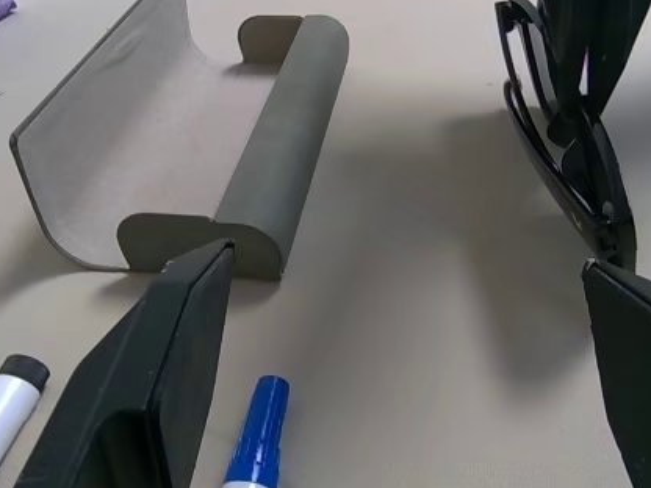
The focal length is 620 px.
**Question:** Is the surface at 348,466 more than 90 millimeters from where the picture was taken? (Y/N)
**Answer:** Y

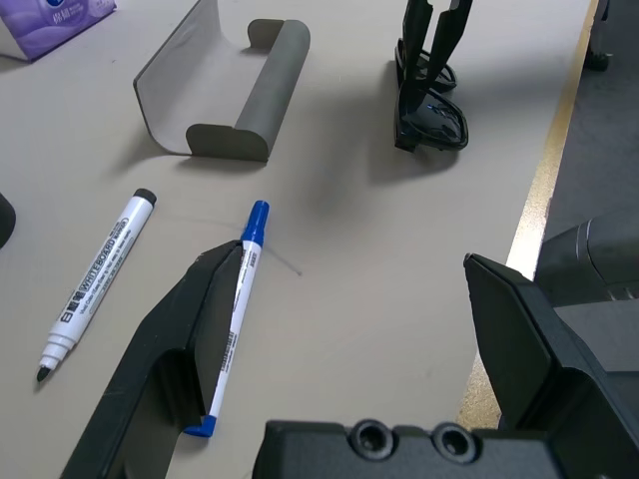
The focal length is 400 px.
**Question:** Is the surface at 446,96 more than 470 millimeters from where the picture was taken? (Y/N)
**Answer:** N

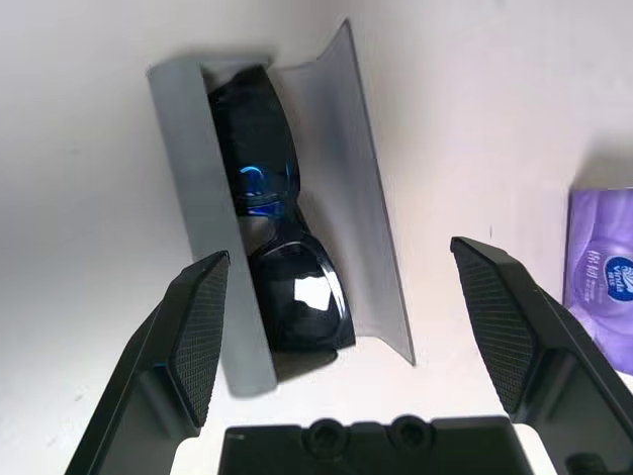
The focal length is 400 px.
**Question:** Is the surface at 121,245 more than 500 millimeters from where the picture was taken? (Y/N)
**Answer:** N

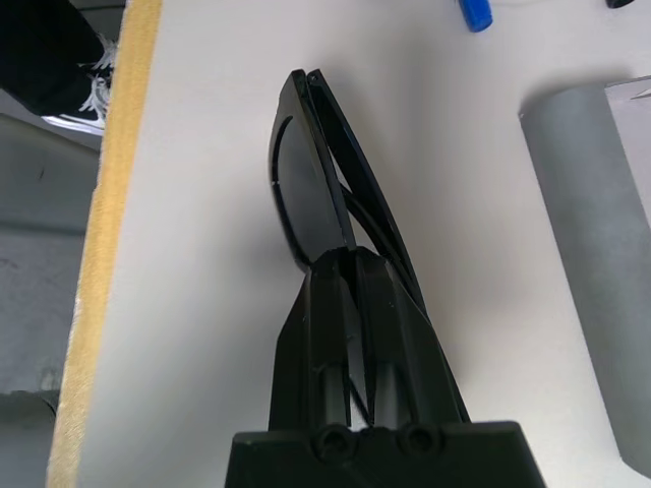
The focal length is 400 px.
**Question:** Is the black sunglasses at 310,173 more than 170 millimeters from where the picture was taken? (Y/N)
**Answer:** N

